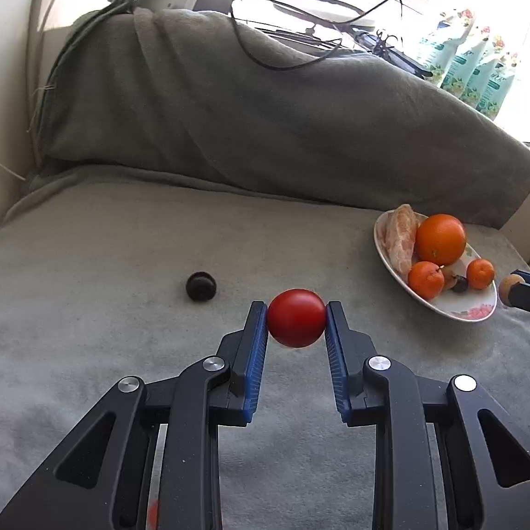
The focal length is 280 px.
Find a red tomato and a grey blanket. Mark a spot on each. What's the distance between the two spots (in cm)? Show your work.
Red tomato: pixel (295, 316), depth ≈ 10.7 cm
Grey blanket: pixel (75, 299), depth ≈ 16.9 cm
Difference across the image ≈ 17.4 cm
Depth difference = 16.9 - 10.7 = 6.2 cm
Straight-line distance = √(difference across the image² + depth difference²) = √(17.4² + 6.2²) = 18.5 cm
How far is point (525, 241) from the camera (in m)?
0.60
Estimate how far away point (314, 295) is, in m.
0.12
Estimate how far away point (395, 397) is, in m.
0.06
